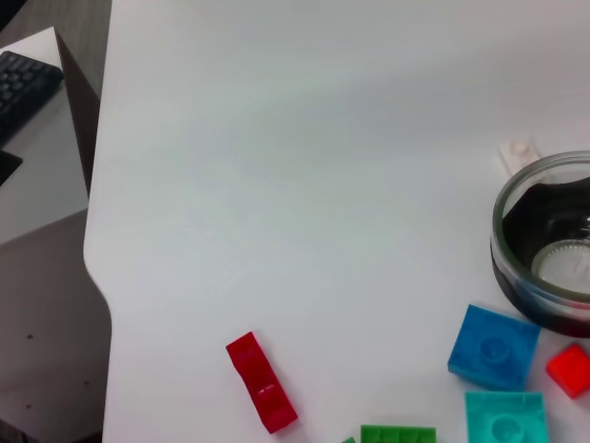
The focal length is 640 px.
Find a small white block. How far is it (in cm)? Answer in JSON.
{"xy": [518, 153], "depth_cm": 34.7}
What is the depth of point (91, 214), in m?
0.412
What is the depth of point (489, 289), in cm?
30.9
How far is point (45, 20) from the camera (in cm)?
204.8
